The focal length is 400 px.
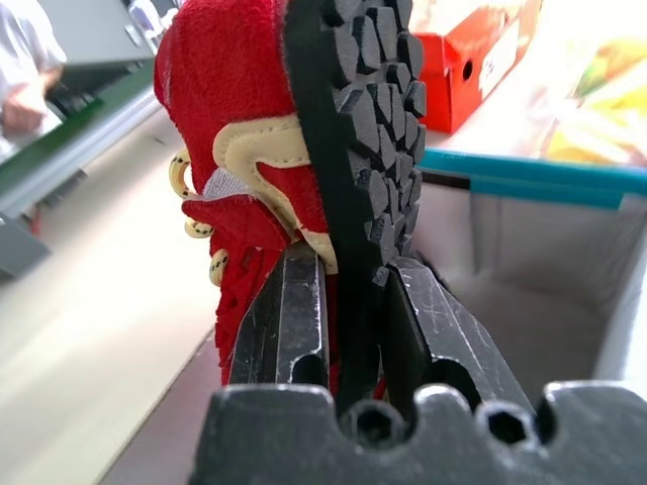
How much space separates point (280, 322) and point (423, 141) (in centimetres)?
6.8

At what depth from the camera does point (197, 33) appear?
0.243ft

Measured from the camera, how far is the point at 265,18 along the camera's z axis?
6.8cm

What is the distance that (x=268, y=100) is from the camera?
0.231 ft

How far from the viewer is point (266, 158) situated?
0.076m

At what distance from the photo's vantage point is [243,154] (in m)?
0.078

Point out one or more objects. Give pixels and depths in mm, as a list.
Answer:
- black studded sole (364, 132): 69 mm

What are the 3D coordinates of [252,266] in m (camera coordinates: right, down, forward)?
(-0.019, 0.007, 0.112)

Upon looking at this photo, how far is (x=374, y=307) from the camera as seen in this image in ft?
0.272

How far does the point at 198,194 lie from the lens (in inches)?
4.38

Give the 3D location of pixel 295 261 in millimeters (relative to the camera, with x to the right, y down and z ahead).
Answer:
(-5, 4, 79)

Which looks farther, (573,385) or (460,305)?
(460,305)

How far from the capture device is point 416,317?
70 millimetres

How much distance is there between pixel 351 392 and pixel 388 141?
56 mm

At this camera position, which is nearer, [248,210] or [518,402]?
[518,402]

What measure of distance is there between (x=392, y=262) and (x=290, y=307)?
2.7 cm

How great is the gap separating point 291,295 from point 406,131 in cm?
4.9
